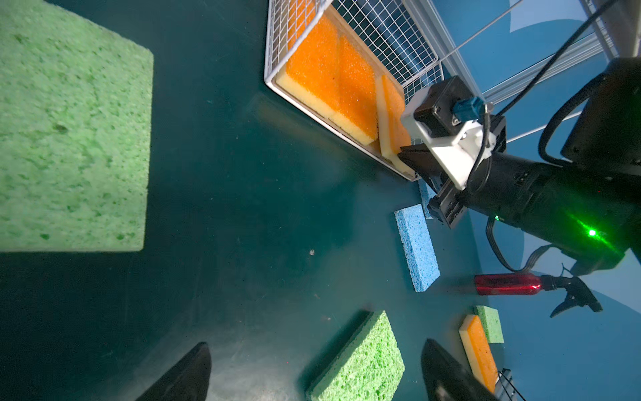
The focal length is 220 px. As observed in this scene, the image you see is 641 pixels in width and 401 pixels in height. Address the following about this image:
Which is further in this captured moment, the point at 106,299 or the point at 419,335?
the point at 419,335

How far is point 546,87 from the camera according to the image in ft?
1.862

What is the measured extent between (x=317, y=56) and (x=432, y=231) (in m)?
0.346

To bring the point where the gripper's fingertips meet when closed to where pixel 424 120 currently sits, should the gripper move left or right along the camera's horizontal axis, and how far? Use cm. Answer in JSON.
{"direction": "right", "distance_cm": 8.6}

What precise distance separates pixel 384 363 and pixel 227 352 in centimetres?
15.9

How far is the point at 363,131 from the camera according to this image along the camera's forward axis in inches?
10.61

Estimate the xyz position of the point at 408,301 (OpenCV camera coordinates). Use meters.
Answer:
(0.131, 0.108, 0.320)

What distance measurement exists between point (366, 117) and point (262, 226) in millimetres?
182

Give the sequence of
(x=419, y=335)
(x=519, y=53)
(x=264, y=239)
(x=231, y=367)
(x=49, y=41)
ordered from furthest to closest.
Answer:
(x=519, y=53) → (x=419, y=335) → (x=264, y=239) → (x=231, y=367) → (x=49, y=41)

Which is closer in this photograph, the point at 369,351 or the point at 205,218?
the point at 205,218

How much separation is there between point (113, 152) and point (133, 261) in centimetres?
5.6

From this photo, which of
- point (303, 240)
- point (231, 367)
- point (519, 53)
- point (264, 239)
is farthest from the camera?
point (519, 53)

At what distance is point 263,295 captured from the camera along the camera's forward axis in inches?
6.91

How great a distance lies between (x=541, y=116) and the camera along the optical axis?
1.881ft

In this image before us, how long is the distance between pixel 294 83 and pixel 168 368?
22.3cm

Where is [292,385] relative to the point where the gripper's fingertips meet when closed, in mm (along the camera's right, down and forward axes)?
(-18, 71, 84)

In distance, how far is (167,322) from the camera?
132 mm

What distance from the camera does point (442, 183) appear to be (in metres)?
0.236

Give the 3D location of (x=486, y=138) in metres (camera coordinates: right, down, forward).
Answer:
(0.143, -0.064, 0.189)

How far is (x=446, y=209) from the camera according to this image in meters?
0.225

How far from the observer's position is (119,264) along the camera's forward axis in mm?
123

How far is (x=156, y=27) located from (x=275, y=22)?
0.114 m

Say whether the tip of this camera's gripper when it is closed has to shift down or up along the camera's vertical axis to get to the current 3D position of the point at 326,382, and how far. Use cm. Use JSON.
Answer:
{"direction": "down", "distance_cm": 7.2}

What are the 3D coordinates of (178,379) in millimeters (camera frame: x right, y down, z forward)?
(-44, 47, 72)

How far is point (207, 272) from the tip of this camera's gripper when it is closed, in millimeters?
95

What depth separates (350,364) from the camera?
7.73 inches

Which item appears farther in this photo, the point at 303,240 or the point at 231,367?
the point at 303,240
